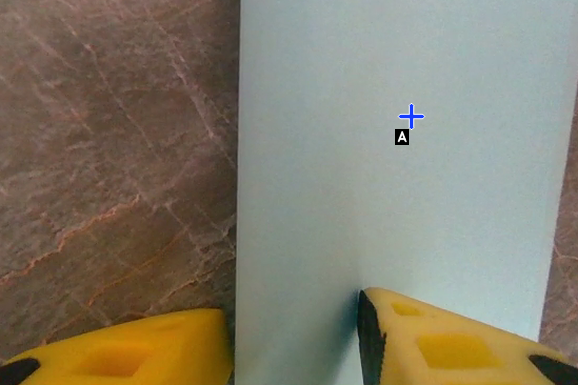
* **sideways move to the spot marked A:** 2.8 centimeters right
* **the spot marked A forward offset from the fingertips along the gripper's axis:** 1.8 centimeters
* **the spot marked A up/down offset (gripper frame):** 4.0 centimeters up
